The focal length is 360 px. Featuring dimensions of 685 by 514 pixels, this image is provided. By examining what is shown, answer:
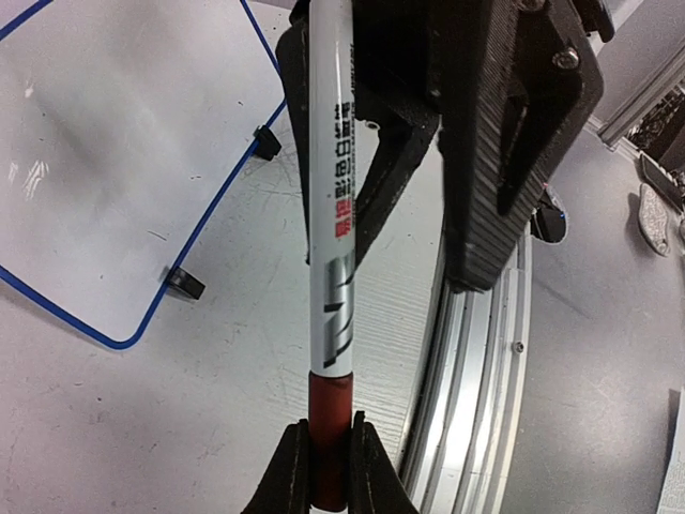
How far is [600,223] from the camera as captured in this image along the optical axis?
0.428 m

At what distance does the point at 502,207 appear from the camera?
2.79 inches

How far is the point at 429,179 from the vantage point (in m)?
0.393

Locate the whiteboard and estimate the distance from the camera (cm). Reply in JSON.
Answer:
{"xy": [108, 140], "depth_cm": 19.8}

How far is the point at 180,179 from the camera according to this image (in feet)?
0.843

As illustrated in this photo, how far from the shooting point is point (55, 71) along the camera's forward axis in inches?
6.03

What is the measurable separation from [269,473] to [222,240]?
0.261m

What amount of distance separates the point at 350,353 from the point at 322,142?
0.047 m

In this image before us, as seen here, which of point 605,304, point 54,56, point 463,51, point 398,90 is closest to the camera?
point 463,51

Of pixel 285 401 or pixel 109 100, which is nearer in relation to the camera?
pixel 109 100

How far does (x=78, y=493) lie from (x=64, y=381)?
0.091 m

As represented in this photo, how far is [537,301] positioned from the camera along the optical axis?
1.120ft

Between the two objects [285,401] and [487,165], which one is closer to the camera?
[487,165]

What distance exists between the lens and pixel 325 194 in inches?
2.97

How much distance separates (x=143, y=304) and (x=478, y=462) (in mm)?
297

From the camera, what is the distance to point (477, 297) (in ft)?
1.068

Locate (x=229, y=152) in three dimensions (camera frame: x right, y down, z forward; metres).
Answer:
(-0.090, -0.084, 0.299)

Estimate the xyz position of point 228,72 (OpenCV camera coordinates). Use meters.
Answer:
(-0.091, -0.154, 0.281)
